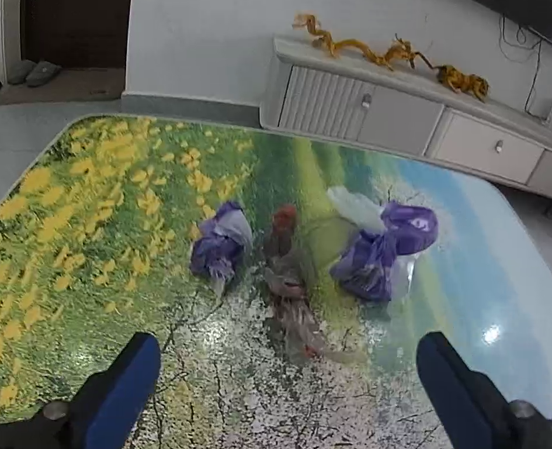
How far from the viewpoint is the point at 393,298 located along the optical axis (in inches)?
9.96

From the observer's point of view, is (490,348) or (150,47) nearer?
(490,348)

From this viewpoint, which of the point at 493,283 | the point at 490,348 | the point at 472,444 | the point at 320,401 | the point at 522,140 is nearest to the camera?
the point at 472,444

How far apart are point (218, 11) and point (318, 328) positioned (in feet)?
4.405

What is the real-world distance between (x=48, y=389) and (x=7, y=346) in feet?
0.142

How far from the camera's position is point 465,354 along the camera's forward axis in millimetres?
227

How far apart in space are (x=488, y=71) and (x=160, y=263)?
1.695 metres

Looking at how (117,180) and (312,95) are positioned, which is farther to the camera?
(312,95)

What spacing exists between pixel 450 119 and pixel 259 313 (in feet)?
4.165

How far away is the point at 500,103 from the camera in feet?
4.655

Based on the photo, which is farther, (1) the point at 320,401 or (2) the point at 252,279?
(2) the point at 252,279

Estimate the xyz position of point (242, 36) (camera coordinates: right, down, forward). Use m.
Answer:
(-0.135, -0.737, 1.269)

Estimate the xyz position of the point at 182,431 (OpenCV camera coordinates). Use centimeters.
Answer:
(-5.0, 10.7, 16.0)

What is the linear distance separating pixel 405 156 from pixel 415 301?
1.164 m

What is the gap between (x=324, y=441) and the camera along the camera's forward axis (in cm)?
16.8

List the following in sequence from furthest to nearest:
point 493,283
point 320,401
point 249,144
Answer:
point 249,144 > point 493,283 > point 320,401

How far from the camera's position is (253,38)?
4.192 ft

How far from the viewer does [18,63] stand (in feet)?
5.334

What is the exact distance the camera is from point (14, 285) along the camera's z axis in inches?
7.94

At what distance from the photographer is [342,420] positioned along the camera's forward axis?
0.591 feet

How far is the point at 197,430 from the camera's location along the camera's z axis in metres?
0.162

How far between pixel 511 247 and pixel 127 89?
1.526m

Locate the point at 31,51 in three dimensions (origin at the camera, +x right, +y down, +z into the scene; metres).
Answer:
(-1.570, -1.113, 1.708)
